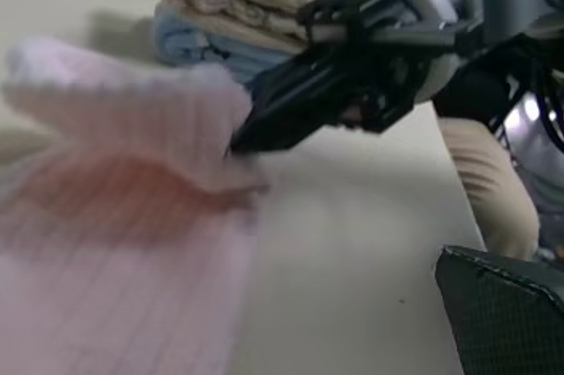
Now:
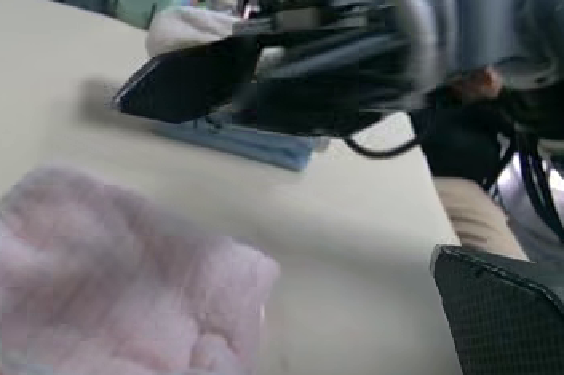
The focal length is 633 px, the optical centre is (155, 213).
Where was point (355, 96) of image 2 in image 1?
moved
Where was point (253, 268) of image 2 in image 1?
moved
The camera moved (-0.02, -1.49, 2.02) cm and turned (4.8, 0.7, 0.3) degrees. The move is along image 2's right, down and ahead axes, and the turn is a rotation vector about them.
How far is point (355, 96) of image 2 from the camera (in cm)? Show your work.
Match in image 1: it moved, so can't triangulate
Depth ~ 23.9 cm
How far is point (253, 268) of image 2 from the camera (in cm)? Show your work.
Match in image 1: it moved, so can't triangulate
Depth ~ 29.5 cm
